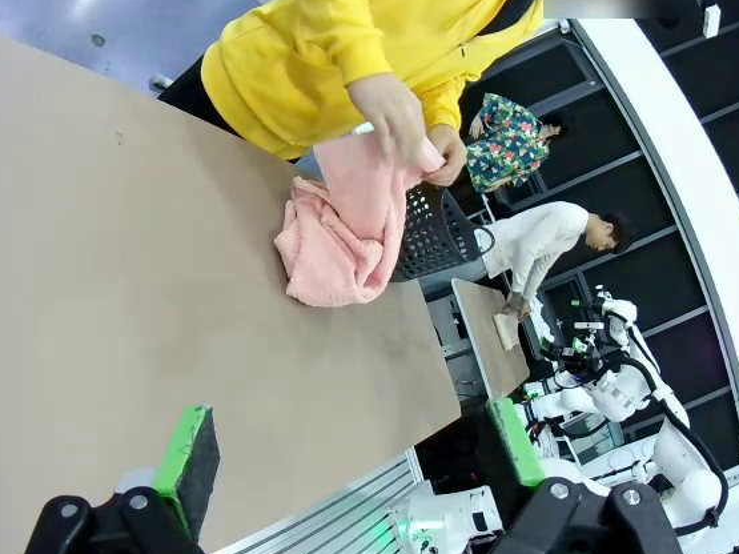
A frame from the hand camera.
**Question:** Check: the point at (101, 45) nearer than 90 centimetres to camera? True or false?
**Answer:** False.

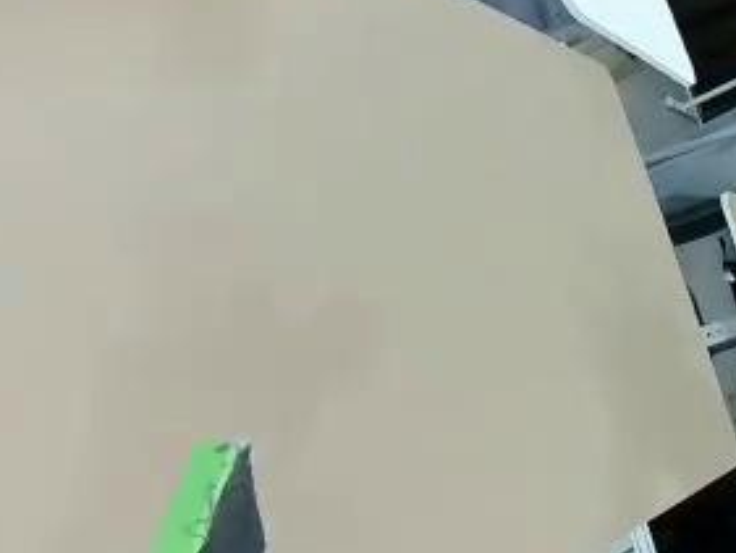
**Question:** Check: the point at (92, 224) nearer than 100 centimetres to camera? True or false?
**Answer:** True.

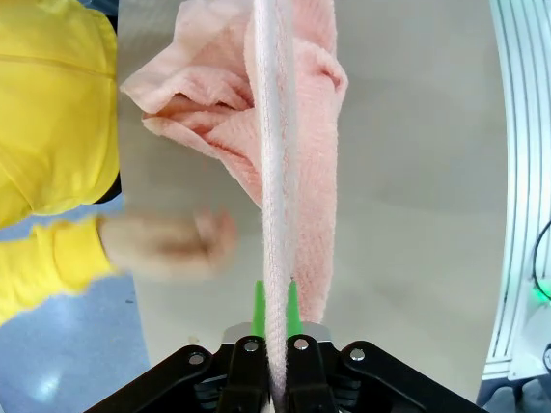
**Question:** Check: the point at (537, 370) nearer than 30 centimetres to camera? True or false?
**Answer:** False.

